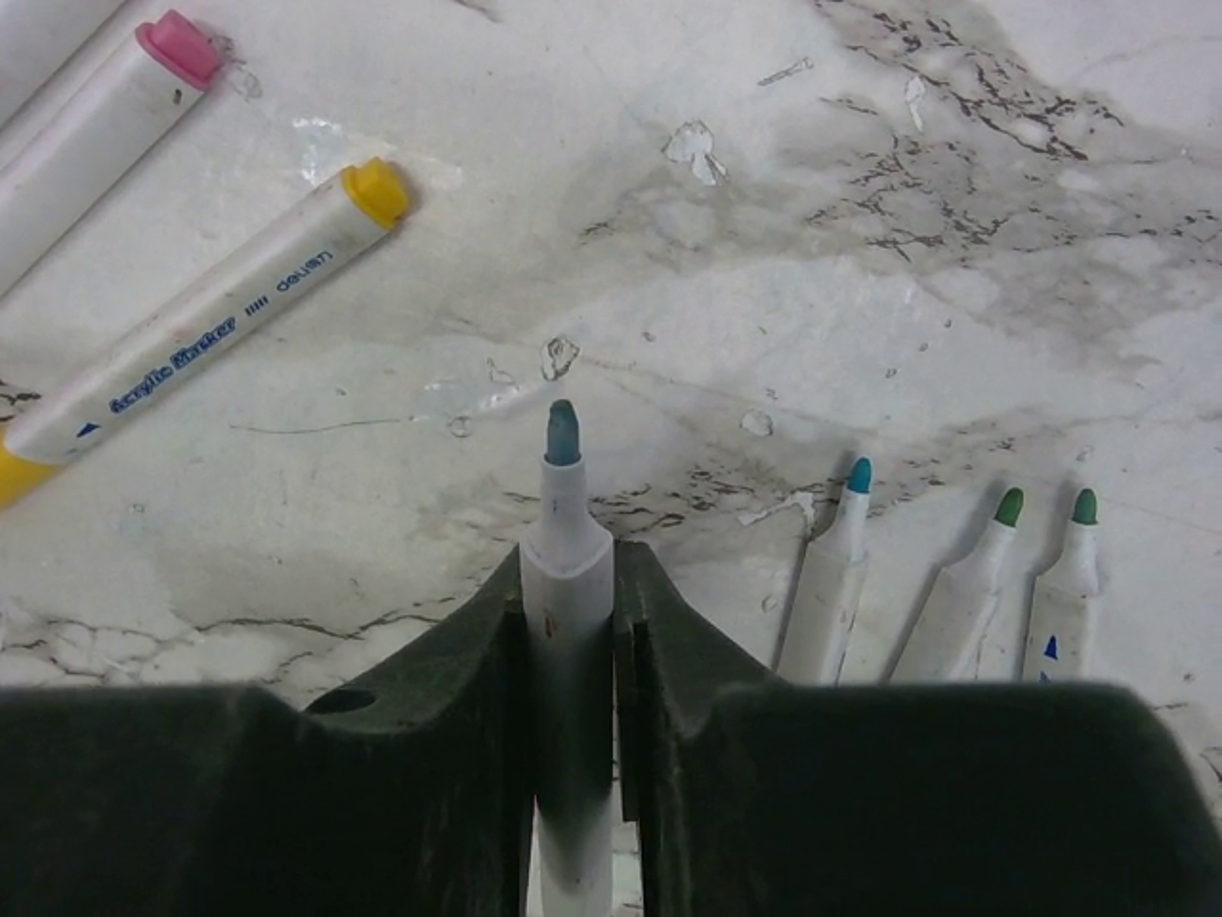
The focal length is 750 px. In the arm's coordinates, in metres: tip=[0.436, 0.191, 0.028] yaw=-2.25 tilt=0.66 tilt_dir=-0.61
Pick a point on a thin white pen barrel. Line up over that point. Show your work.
Thin white pen barrel: at (325, 230)
Going straight down, the gripper lands at: (580, 554)
Offset right in the image ≈ -0.043 m
Offset up in the image ≈ 0.061 m
Image right, in the arm's axes = (cos(yaw), sin(yaw)) = (cos(-2.25), sin(-2.25)) = (-0.628, -0.778)
Image up, in the arm's axes = (-sin(yaw), cos(yaw)) = (0.778, -0.628)
Move = offset right · image right + offset up · image up = -0.043 · (-0.628, -0.778) + 0.061 · (0.778, -0.628) = (0.074, -0.005) m
Goal = tip + move = (0.436, 0.191) + (0.074, -0.005) = (0.510, 0.186) m
Length of the move = √(0.074² + (-0.005)²) = 0.074 m
Lined up before moving (within 0.02 m)? 0.074 ≥ 0.02, so no
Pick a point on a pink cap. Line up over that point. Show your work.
Pink cap: at (172, 42)
Going straight down, the gripper lands at: (580, 554)
Offset right in the image ≈ -0.066 m
Offset up in the image ≈ 0.092 m
Image right, in the arm's axes = (cos(yaw), sin(yaw)) = (cos(-2.25), sin(-2.25)) = (-0.628, -0.778)
Image up, in the arm's axes = (-sin(yaw), cos(yaw)) = (0.778, -0.628)
Move = offset right · image right + offset up · image up = -0.066 · (-0.628, -0.778) + 0.092 · (0.778, -0.628) = (0.113, -0.006) m
Goal = tip + move = (0.436, 0.191) + (0.113, -0.006) = (0.549, 0.185) m
Length of the move = √(0.113² + (-0.006)²) = 0.113 m
Lined up before moving (within 0.02 m)? 0.113 ≥ 0.02, so no
